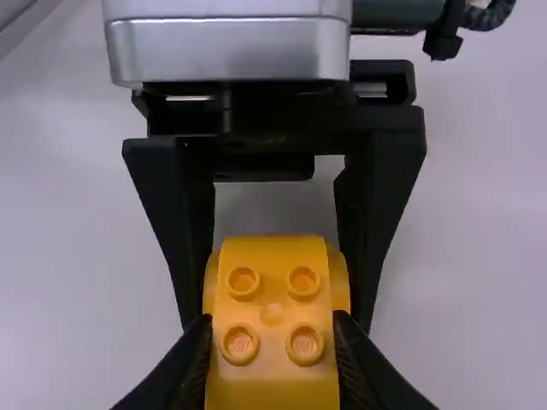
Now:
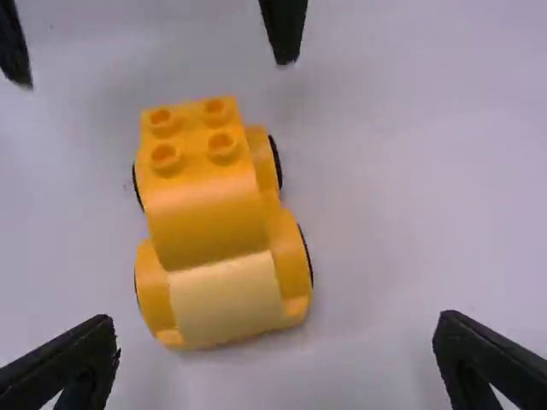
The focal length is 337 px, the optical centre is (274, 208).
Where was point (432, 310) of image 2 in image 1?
out of view
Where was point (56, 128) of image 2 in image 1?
[127, 186]
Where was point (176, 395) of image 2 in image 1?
out of view
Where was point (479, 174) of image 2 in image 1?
out of view
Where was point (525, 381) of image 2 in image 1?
on the gripper
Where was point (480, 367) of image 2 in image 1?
on the gripper
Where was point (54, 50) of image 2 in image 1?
hidden
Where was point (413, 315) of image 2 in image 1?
out of view
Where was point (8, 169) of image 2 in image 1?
[76, 224]
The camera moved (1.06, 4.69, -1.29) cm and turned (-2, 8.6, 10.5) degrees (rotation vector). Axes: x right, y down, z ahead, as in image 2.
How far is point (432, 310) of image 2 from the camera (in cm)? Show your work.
Match in image 1: out of view, so can't triangulate
Depth ≈ 12.9 cm
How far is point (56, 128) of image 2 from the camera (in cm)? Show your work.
Match in image 1: (127, 186)
Lens distortion: small
With the camera's turn undone = (127, 186) rotated by (2, -8.6, -10.5) degrees = (59, 206)
Shift in y = 206 - 128 = 78 px
Pixels from centre = 206 - 208 = -2 px
Depth = (focal length × move down - pixels from centre × move ahead) / shift = (337 × 4.69 - (-2) × (-1.29)) / 78 = (1580.53 - 2.58) / 78 = 1577.95 / 78 = 20.2 cm
